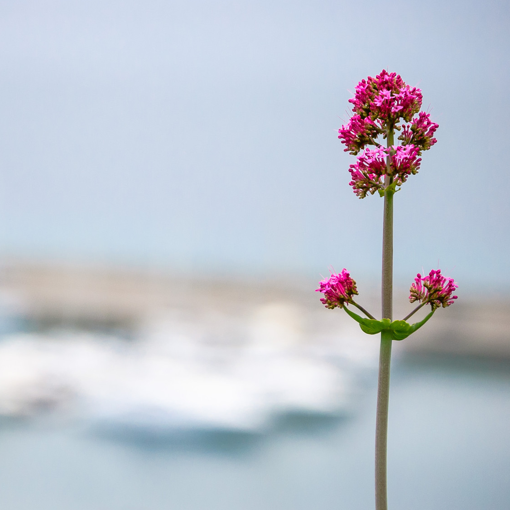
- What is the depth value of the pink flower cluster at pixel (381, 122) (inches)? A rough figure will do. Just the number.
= 16
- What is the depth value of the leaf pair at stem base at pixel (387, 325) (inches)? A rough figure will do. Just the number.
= 15
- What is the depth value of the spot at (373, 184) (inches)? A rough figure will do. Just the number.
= 15
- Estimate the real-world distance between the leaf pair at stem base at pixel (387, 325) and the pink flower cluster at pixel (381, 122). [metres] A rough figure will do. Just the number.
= 0.10
